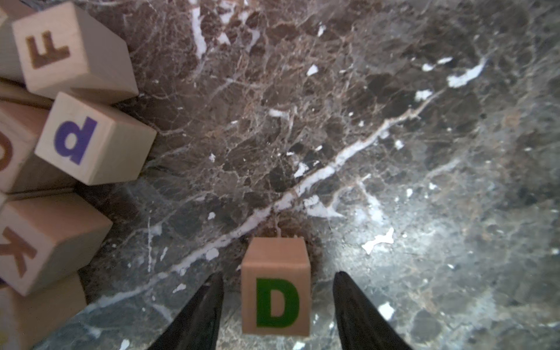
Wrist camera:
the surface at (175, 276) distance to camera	11 cm
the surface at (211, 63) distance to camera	11 cm
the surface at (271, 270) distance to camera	8 cm
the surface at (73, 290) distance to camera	11 cm
